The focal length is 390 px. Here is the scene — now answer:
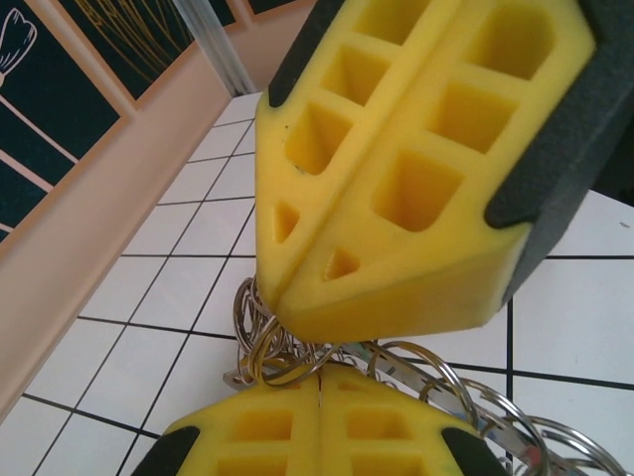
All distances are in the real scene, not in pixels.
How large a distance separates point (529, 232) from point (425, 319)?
2.4 cm

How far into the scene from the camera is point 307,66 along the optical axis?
0.069 m

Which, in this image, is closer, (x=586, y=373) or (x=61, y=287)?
(x=586, y=373)

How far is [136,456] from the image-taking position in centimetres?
33.5

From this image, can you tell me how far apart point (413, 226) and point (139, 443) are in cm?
37.3

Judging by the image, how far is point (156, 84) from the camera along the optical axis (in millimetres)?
671

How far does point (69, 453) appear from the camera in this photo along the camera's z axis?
0.364 m

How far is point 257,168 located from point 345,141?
0.056 feet

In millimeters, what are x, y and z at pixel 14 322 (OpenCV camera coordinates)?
(-371, 103, 474)

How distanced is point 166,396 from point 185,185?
1.154 feet

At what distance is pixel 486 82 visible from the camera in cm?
5.4

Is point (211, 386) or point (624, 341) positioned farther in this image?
point (211, 386)

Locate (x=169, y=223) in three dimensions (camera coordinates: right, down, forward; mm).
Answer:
(-212, -21, 564)

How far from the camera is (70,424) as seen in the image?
1.266 feet

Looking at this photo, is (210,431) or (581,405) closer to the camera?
(210,431)

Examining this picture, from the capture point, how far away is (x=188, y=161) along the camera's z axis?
2.203ft

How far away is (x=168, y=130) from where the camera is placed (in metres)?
0.691

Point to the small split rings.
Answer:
(269, 343)
